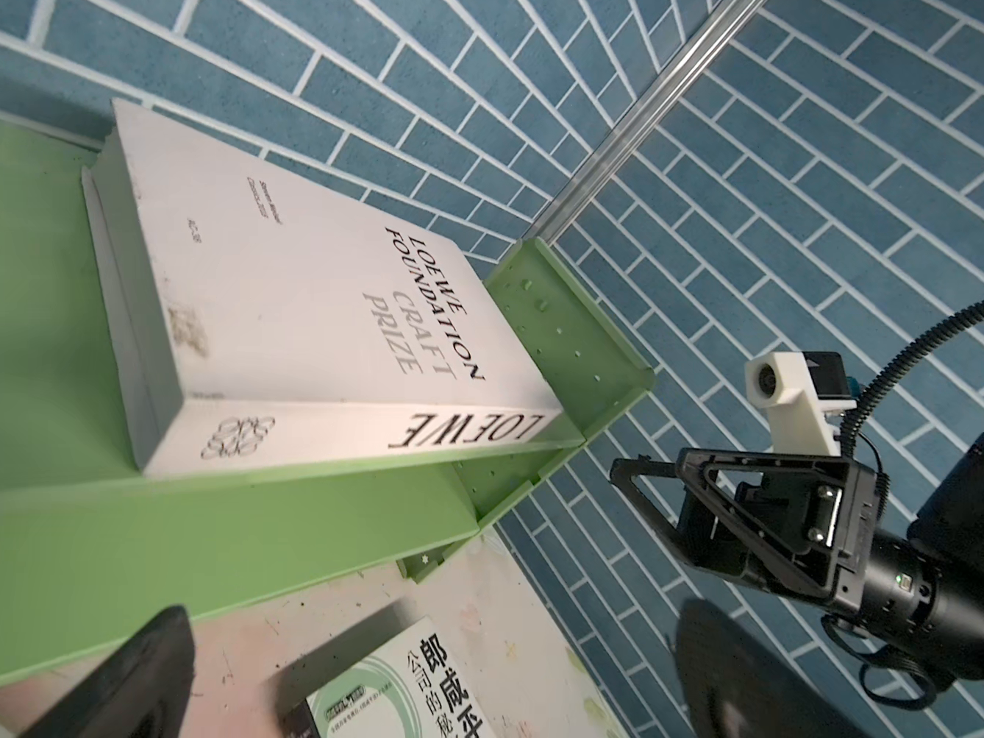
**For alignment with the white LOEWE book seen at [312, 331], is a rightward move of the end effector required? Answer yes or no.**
no

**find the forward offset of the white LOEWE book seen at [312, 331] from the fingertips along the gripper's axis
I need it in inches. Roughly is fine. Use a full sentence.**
Projected onto the approach axis, the distance from the fingertips to the white LOEWE book seen at [312, 331] comes to 5 inches.

